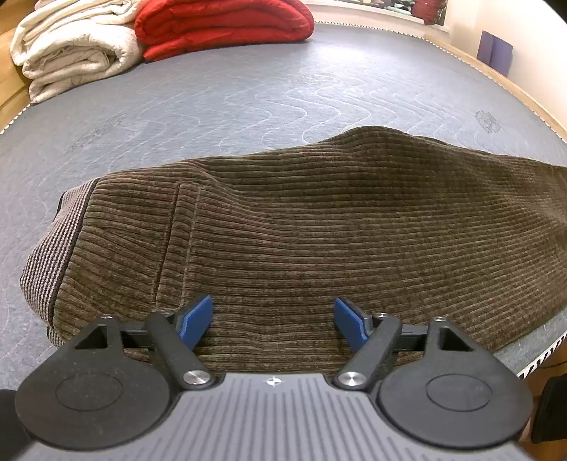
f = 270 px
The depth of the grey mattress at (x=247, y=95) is 41 cm.
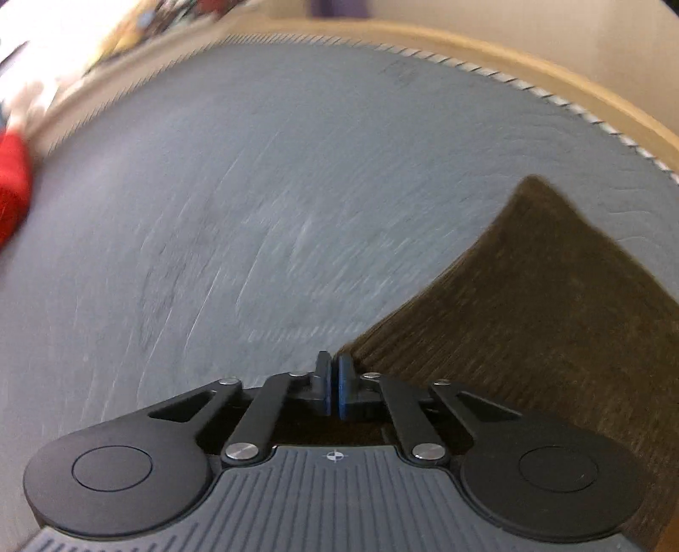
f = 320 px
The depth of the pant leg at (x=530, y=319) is 14 cm.
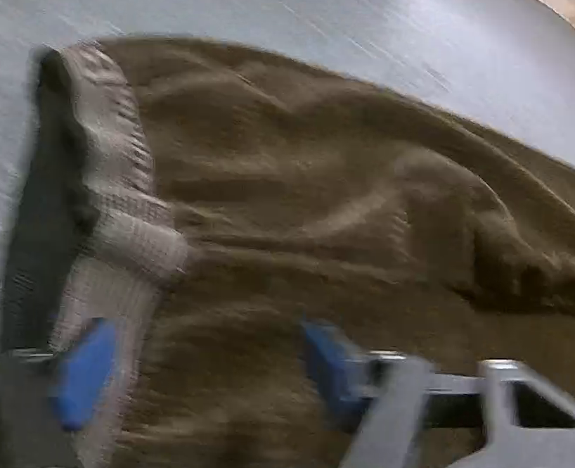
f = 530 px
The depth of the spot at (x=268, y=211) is 29 cm.
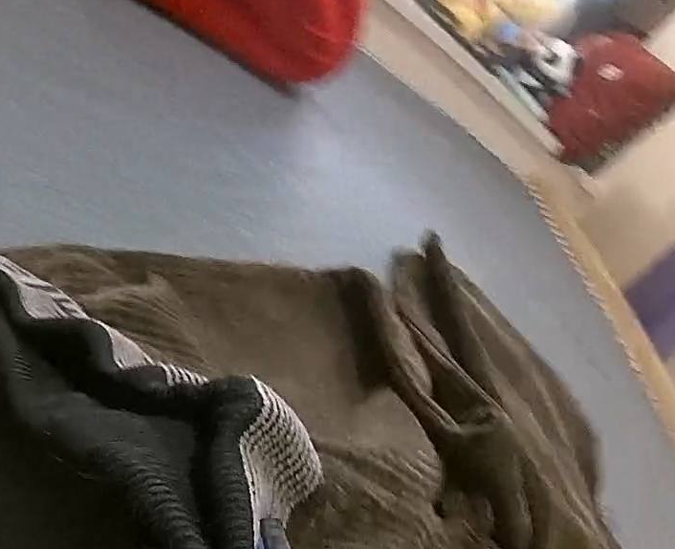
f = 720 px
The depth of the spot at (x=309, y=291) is 45 cm.
